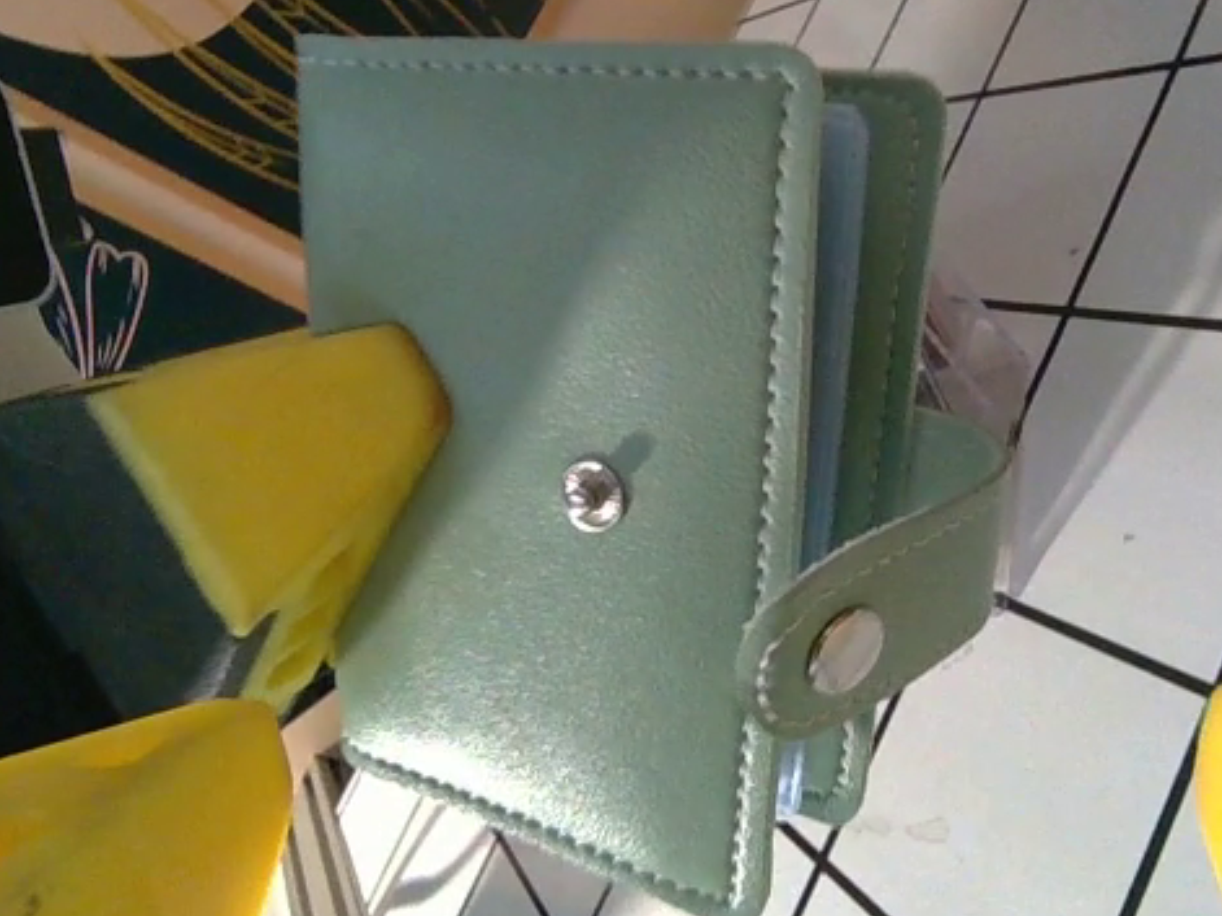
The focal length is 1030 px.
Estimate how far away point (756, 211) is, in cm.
10.5
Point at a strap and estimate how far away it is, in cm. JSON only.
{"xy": [924, 572], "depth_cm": 11.6}
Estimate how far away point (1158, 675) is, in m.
0.268
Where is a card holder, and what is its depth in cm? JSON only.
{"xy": [590, 642], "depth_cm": 12.4}
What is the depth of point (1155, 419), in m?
0.305
